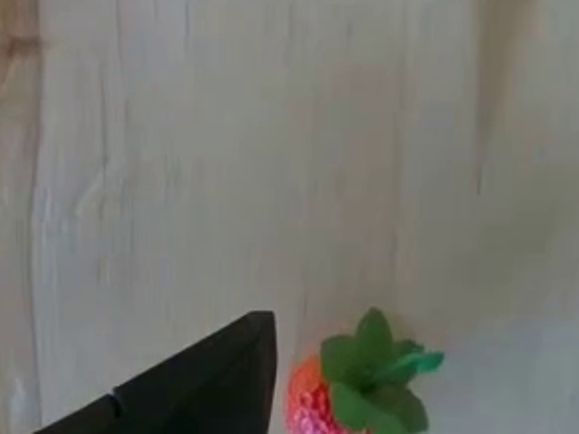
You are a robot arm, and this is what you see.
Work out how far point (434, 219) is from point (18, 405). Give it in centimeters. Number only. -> 9.8
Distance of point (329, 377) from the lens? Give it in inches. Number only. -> 4.9
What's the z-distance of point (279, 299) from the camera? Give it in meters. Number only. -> 0.139
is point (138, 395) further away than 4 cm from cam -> yes
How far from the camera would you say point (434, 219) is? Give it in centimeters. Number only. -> 13.3
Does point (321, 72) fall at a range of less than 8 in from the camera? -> yes
